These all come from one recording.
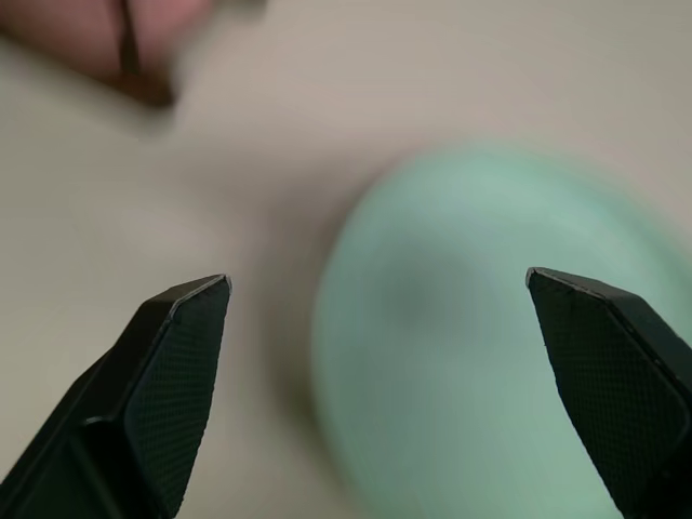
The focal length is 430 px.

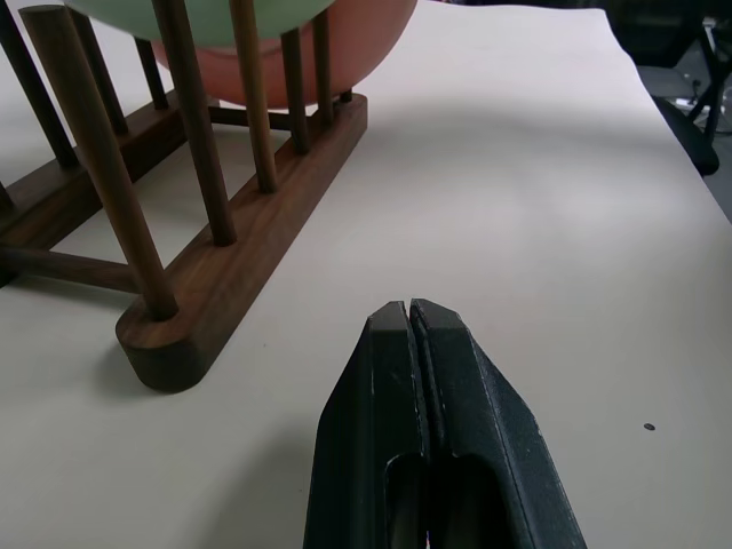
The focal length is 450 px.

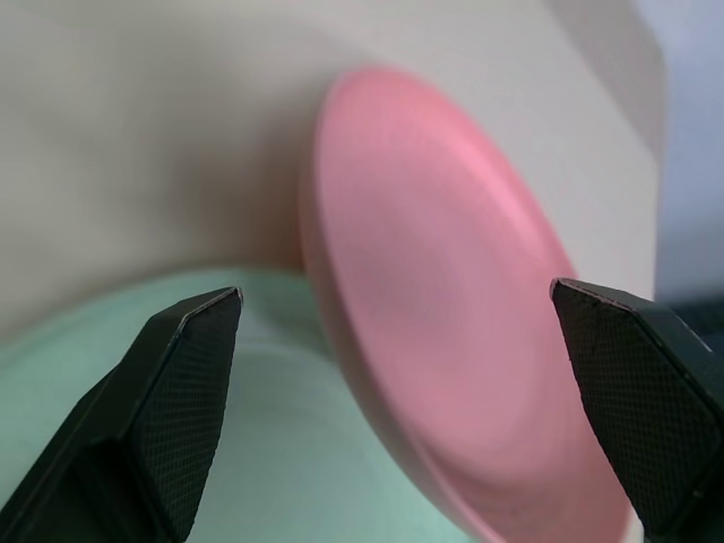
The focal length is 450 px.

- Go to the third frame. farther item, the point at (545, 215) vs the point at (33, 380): the point at (545, 215)
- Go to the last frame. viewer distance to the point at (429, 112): 22.5 cm
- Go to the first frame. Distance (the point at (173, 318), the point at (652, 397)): 7.5 cm
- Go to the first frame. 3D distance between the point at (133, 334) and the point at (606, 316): 7.8 cm
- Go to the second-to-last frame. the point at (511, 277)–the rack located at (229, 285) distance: 10.3 cm
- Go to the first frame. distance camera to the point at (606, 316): 7.2 cm
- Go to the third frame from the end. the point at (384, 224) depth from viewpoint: 19.3 cm
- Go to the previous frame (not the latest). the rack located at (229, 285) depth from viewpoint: 14.2 cm
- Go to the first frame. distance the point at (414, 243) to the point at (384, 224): 1.6 cm
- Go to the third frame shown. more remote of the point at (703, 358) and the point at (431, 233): the point at (431, 233)
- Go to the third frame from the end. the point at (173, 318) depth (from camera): 7.1 cm
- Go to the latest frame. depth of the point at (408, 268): 19.5 cm
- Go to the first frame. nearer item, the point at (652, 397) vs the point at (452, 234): the point at (652, 397)
